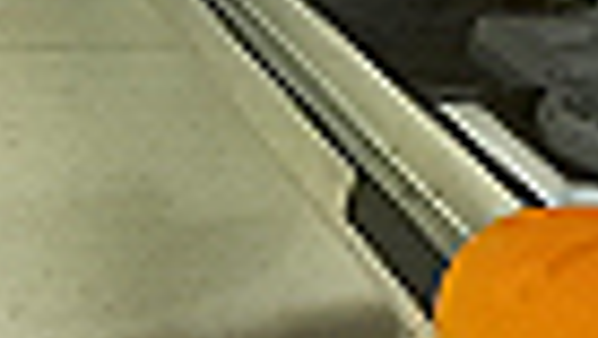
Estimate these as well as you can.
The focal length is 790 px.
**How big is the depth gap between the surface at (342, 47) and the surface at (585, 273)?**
31.5 cm

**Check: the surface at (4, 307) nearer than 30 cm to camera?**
Nope

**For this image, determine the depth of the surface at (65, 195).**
88.1 cm

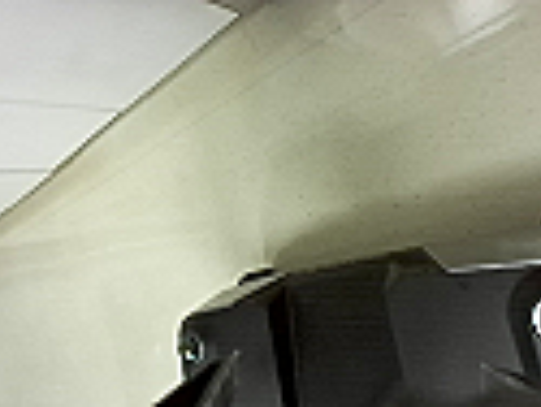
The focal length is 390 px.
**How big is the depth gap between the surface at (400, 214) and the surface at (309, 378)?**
13.5 cm

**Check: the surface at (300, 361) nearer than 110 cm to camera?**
Yep

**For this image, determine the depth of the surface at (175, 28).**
84.5 cm

